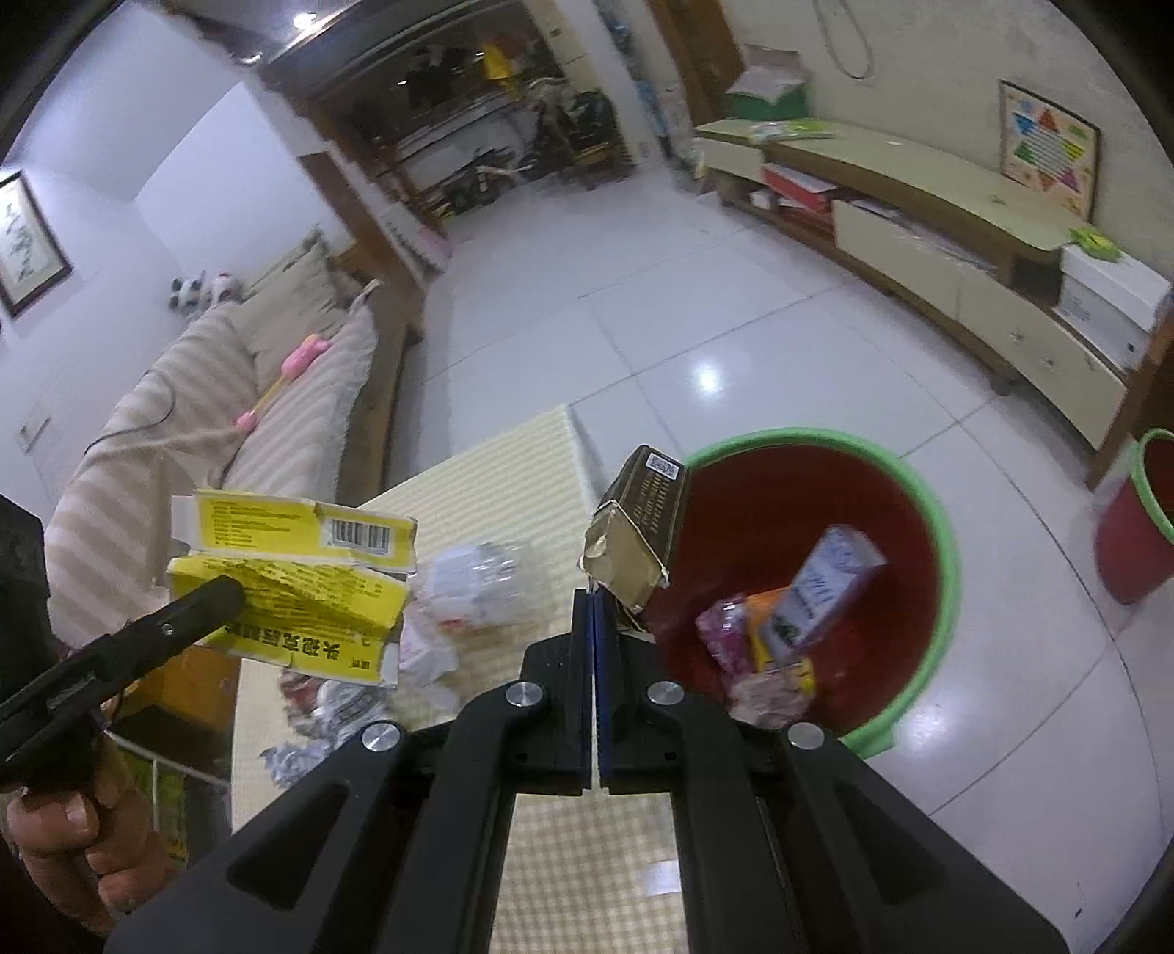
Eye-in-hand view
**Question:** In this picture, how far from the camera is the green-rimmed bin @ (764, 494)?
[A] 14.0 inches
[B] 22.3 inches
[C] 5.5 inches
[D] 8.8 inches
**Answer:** A

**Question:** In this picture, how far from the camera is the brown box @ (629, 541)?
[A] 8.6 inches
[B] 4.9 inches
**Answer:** B

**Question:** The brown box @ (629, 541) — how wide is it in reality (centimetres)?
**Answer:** 2.5 centimetres

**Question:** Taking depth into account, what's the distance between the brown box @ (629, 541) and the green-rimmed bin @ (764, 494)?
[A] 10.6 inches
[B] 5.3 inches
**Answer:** A

